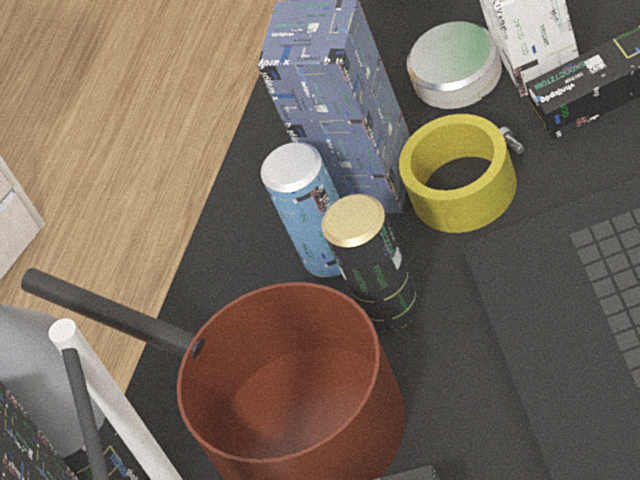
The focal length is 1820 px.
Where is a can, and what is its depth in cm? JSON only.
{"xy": [454, 65], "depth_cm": 168.7}
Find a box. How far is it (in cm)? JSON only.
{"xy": [336, 95], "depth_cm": 152.5}
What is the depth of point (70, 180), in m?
2.915
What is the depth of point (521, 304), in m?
1.536
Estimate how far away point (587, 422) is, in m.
1.451
